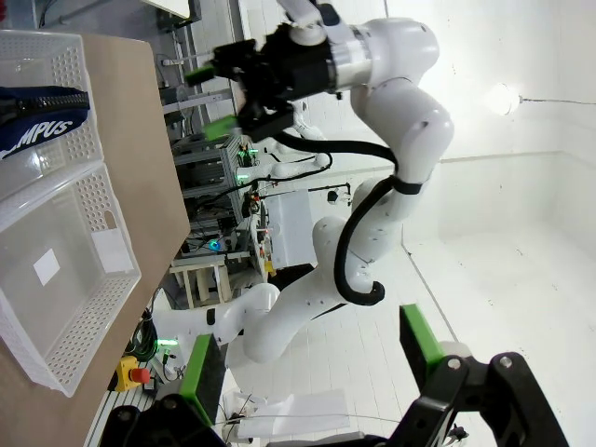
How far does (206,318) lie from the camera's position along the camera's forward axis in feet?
2.99

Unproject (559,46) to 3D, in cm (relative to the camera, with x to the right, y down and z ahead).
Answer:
(360.6, -253.0, 314.3)

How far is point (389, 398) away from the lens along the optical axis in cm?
266.8

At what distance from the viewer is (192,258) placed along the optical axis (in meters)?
2.81

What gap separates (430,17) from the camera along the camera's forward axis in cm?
331.7

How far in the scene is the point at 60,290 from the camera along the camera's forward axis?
1.357ft

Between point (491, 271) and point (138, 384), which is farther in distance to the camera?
point (491, 271)

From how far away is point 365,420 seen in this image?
91.98 inches

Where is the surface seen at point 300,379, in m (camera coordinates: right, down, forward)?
(0.017, 1.471, 3.090)

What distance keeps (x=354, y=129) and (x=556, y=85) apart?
3072mm

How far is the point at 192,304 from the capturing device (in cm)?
278.4

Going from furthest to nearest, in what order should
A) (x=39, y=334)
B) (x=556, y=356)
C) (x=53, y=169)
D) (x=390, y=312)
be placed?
1. (x=390, y=312)
2. (x=556, y=356)
3. (x=53, y=169)
4. (x=39, y=334)

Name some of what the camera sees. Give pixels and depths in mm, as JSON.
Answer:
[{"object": "baskets", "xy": [84, 297], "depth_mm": 471}]

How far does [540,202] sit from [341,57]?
528.6 cm

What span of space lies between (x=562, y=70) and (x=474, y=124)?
1.74 m

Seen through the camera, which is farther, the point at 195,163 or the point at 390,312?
the point at 390,312

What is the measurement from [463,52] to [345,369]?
391.5cm

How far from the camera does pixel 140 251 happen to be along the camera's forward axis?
0.70 m
